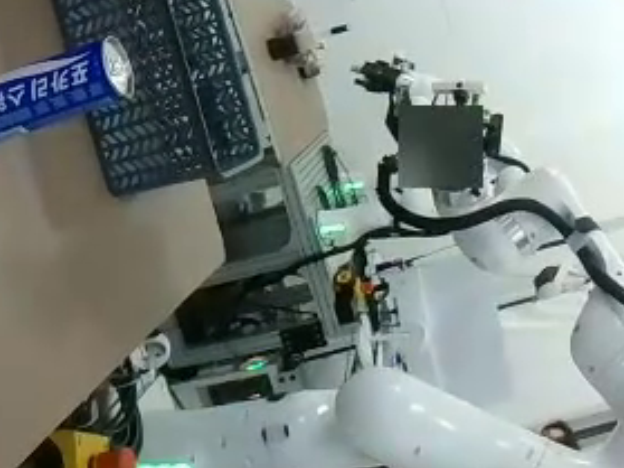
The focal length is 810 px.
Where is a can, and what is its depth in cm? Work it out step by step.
Location: (79, 79)
Endpoints: (37, 62), (57, 122)
Apparent size = sqrt((57 - 37)**2 + (122 - 62)**2) = 63 px
Real size ~ 5.1 cm
Distance = focal length * real size / apparent size = 810 * 5.1 / 63 = 65.6 cm
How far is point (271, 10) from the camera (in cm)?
291.6
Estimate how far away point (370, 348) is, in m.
2.845
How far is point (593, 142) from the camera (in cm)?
402.3
